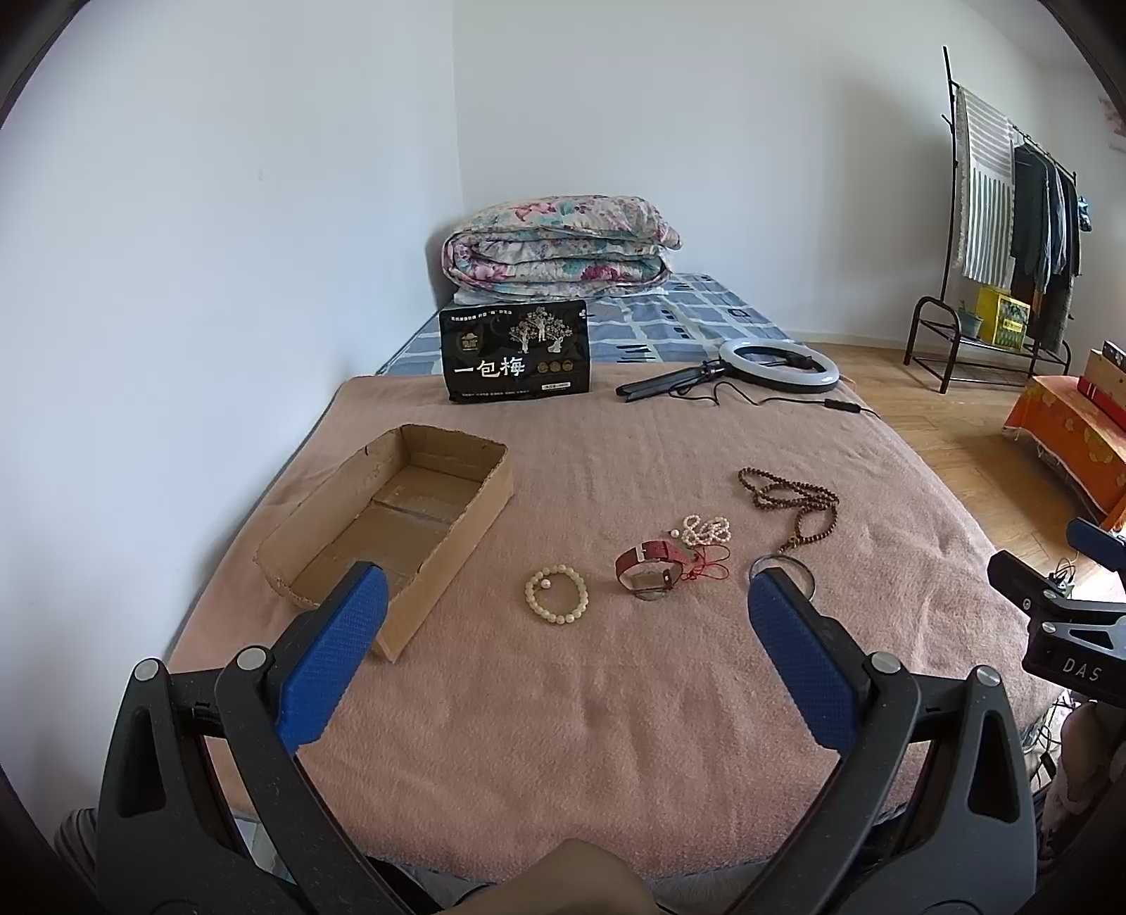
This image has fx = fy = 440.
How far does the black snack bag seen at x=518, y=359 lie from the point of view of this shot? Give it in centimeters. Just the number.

67.4

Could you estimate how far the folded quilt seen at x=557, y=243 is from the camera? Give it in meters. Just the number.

1.221

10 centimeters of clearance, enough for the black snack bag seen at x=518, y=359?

no

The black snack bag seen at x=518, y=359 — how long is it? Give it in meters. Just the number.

0.236

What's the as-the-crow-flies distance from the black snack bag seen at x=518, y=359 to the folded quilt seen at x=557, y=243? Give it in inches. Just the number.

28.6

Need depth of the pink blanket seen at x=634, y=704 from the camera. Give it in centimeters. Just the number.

28.0

